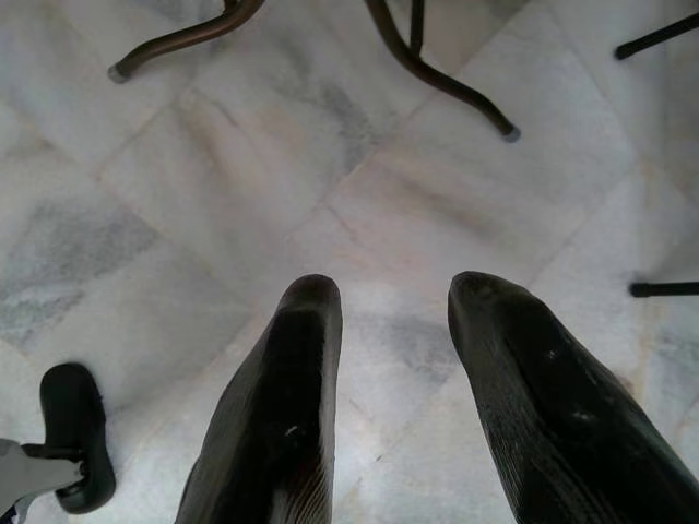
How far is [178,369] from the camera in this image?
0.633 metres

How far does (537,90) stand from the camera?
0.784 meters

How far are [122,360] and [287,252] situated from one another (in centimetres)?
28.1

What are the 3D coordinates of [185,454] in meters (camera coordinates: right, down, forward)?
(-0.235, 0.280, 0.617)

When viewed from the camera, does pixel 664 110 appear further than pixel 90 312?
Yes

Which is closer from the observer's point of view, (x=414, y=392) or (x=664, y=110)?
(x=414, y=392)

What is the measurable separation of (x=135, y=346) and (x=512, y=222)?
2.002 feet

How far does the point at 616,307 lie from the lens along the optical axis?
73.0 centimetres

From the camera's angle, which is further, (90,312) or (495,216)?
(495,216)

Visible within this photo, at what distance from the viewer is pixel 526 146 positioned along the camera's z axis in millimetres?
751

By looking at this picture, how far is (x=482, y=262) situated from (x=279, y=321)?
2.207ft

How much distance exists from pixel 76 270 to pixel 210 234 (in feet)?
0.645

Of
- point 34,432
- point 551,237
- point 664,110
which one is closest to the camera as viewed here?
point 34,432

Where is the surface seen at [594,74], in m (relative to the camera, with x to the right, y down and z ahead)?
(0.451, -0.337, 0.819)

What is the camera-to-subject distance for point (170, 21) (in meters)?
0.706

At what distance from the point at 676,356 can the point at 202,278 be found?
2.552ft

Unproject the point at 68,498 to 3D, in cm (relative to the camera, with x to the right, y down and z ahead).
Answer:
(-36.4, 31.1, 56.2)

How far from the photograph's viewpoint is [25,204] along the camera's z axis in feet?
2.125

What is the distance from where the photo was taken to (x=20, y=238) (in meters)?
0.639

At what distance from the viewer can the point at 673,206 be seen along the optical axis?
30.88 inches

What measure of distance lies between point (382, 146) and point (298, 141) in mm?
135

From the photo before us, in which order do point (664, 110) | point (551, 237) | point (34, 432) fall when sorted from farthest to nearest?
point (664, 110)
point (551, 237)
point (34, 432)

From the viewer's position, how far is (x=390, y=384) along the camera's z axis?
666 millimetres
